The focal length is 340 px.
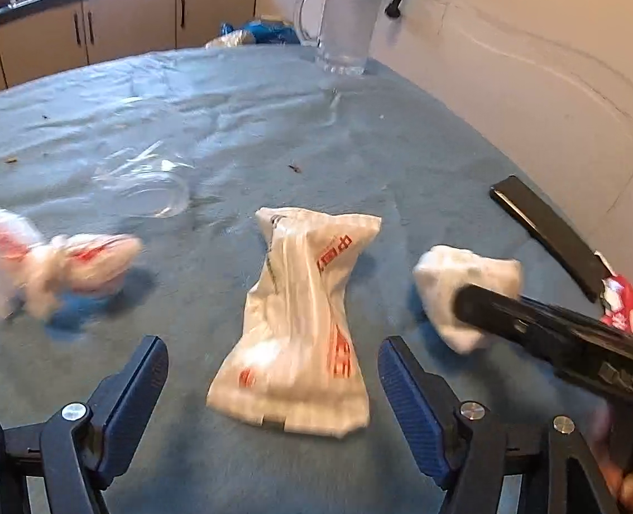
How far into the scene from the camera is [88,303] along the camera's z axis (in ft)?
0.519

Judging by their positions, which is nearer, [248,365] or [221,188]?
[248,365]

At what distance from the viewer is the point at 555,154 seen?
1.467 feet

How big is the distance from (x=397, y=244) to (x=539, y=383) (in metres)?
0.146

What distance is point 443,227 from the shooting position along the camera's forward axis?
0.873 ft

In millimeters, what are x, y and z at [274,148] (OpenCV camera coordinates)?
(-35, -95, 287)

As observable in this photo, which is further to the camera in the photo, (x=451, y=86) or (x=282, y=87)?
(x=451, y=86)

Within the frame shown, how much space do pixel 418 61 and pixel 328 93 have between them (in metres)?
0.376

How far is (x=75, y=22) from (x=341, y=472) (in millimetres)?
1471

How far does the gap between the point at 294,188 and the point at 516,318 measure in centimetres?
18.1

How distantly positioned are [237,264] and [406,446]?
0.458 feet

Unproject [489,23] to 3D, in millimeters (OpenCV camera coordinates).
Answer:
(325, -405, 447)

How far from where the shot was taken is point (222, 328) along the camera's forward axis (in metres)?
0.171

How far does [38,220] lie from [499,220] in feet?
1.277

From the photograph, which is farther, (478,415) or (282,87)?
(282,87)

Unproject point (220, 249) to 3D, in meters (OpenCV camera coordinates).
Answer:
(-0.059, -0.004, 0.204)

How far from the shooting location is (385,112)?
1.285 ft

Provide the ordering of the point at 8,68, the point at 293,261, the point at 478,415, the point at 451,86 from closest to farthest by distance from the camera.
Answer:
the point at 478,415, the point at 293,261, the point at 451,86, the point at 8,68

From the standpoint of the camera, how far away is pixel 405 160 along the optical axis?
322 mm

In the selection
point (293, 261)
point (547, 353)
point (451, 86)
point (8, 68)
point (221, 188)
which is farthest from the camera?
point (8, 68)

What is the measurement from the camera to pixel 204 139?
278mm

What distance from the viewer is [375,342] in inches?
7.30

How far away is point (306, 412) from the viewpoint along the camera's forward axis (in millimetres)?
140
